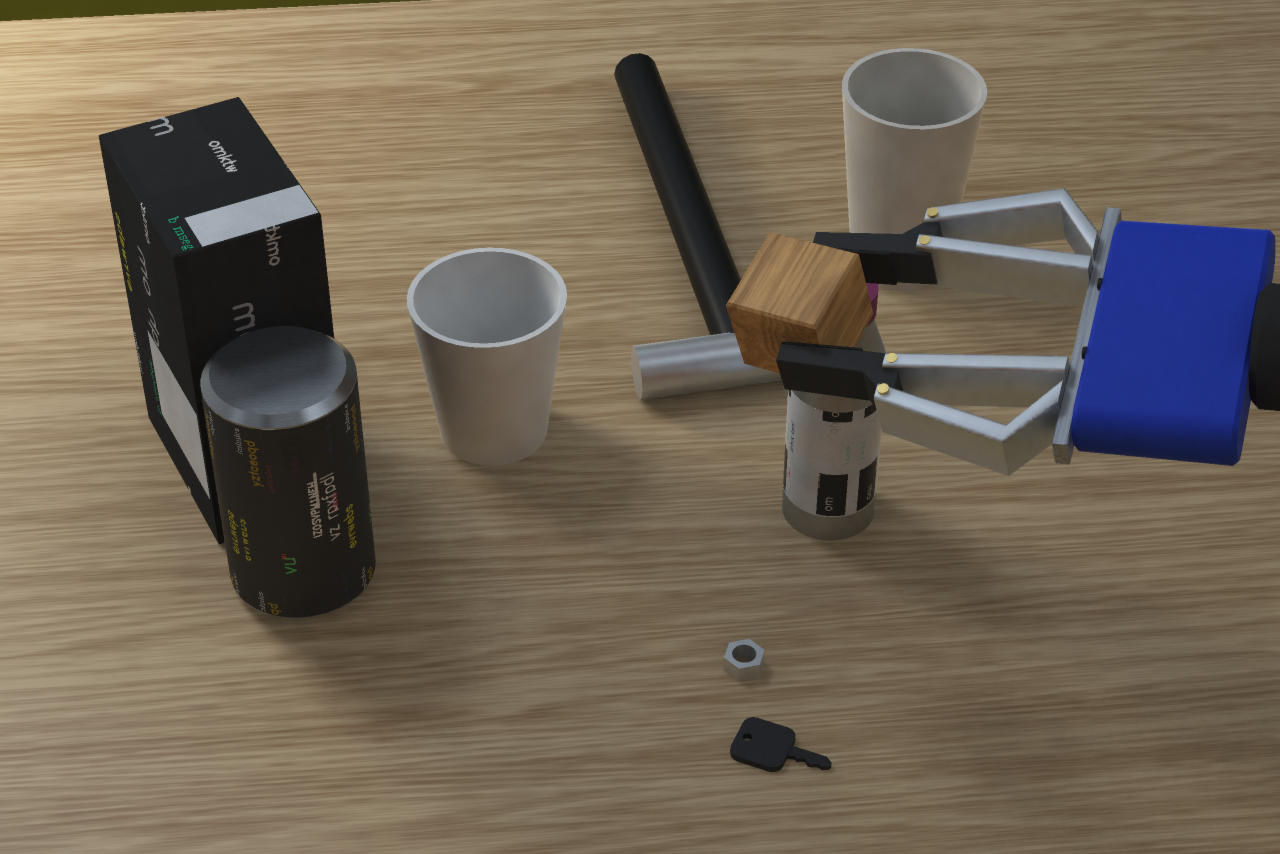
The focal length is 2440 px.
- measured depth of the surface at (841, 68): 56.1 inches.
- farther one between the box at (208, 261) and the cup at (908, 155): The cup.
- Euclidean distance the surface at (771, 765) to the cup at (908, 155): 13.3 inches.
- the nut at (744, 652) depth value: 42.2 inches.
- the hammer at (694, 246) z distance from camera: 49.6 inches.
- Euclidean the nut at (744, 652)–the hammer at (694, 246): 10.6 inches.
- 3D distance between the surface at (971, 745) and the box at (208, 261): 15.1 inches.
